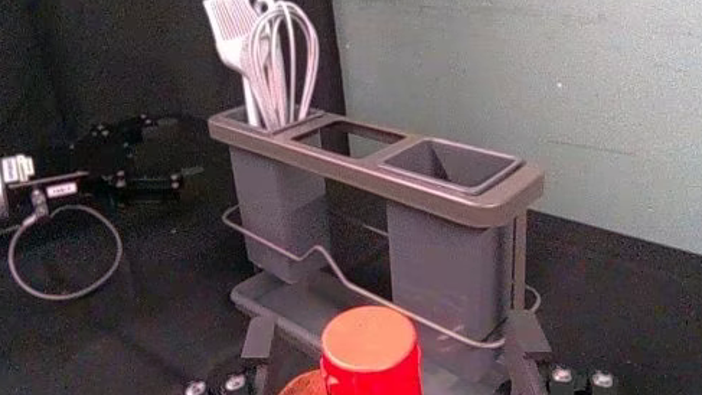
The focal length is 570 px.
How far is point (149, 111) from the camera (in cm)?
95.5
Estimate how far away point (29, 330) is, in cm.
45.3
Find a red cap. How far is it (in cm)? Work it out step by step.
Pixel: (372, 366)
Endpoints: (320, 369), (421, 369)
Size in pixels = 421 - 320 = 101 px
Actual size ≈ 2.9 cm
Distance = focal length · actual size / size in pixels = 570 · 2.9 / 101 = 16.4 cm
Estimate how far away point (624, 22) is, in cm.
73.7
